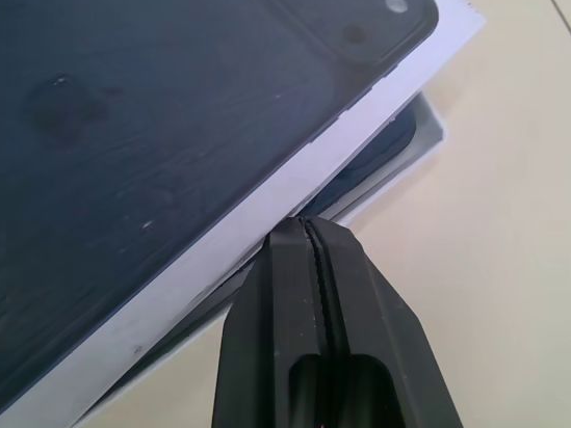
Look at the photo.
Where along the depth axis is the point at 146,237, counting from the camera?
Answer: 8.6 cm
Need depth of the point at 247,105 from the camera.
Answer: 9.7 cm
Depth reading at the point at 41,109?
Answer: 8.9 cm
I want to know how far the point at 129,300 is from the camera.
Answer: 8.1 cm
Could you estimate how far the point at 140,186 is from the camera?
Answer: 8.9 cm
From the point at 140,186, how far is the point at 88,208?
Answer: 1.2 cm
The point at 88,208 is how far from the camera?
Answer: 8.5 cm
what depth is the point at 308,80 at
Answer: 10.1 cm
